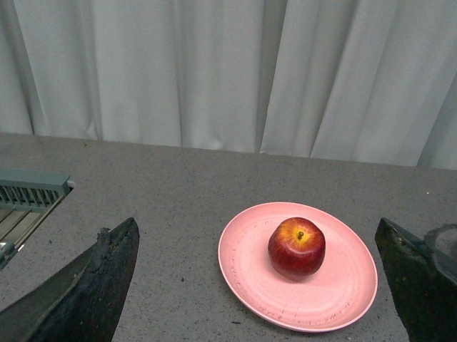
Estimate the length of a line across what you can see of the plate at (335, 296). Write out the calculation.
Physical size ≈ 22.3 cm
Edge pixels: (223, 230), (371, 304)
Size in the image = sqrt((371 - 223)^2 + (304 - 230)^2) = 165 px
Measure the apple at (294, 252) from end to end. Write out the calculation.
Physical size ≈ 8.3 cm
Edge pixels: (280, 274), (313, 224)
Size in the image = sqrt((313 - 280)^2 + (274 - 224)^2) = 60 px
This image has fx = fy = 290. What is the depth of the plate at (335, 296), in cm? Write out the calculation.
Distance = focal length * physical size / size in the image = 290 * 22.3 / 165 = 39.2 cm
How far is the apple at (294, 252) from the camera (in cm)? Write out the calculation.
Distance = focal length * physical size / size in the image = 290 * 8.3 / 60 = 40.1 cm
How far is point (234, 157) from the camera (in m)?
0.704
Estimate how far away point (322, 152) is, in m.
0.709
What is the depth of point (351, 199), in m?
0.587
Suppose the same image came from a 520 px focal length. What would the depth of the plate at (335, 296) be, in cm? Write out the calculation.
Distance = focal length * physical size / size in the image = 520 * 22.3 / 165 = 70.3 cm
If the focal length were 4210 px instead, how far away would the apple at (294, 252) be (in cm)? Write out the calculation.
Distance = focal length * physical size / size in the image = 4210 * 8.3 / 60 = 582.4 cm
